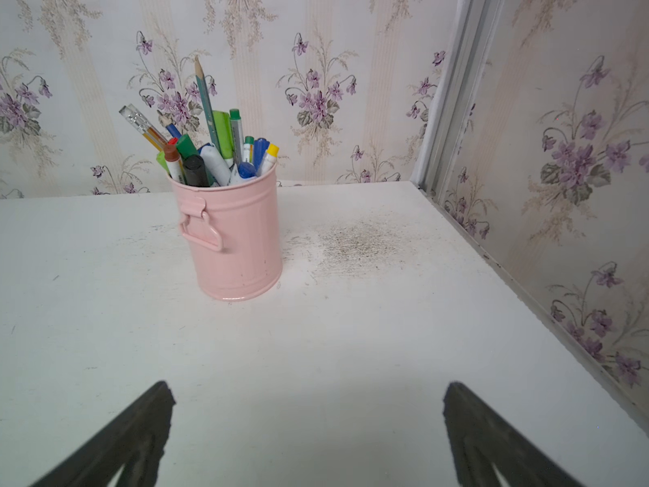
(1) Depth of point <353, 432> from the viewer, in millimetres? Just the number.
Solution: 189
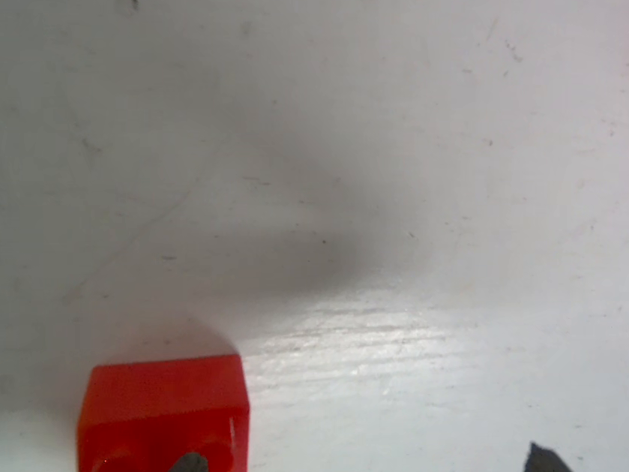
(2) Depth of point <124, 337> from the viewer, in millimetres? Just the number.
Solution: 117
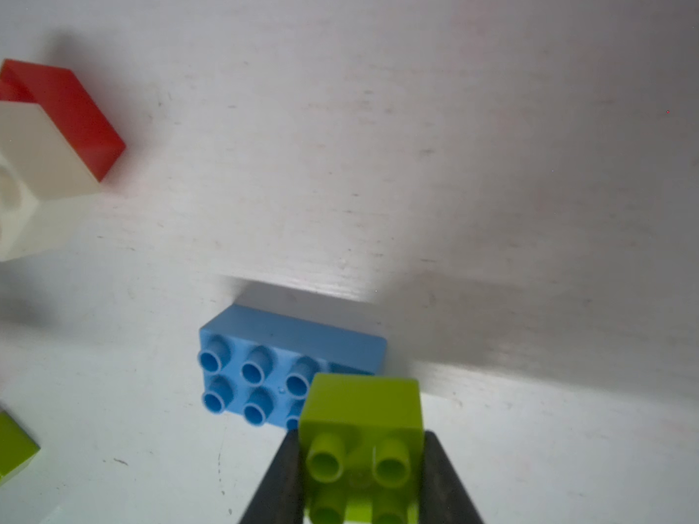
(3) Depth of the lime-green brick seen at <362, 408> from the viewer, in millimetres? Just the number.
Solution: 87
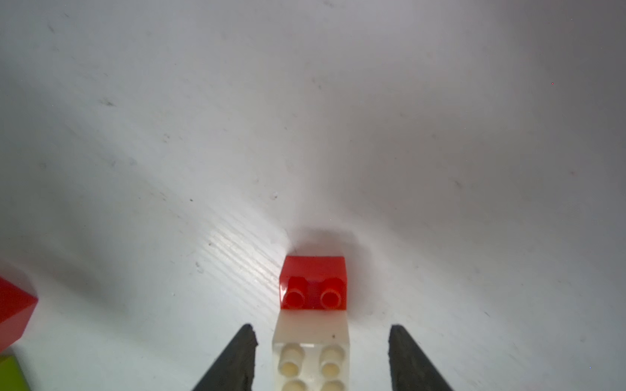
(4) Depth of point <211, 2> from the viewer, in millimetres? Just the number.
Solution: 102
